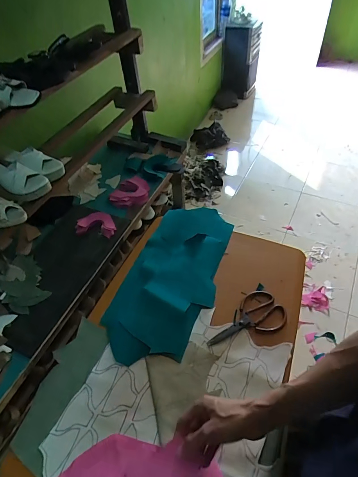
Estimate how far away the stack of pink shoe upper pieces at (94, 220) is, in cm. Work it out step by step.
Endpoints: (76, 223), (116, 228)
Actual size ~ 14.4 cm
Size in the image = sqrt((116 - 76)**2 + (228 - 223)**2) = 40 px
Focal length ~ 310 px
Distance = focal length * actual size / size in the image = 310 * 14.4 / 40 = 111.6 cm
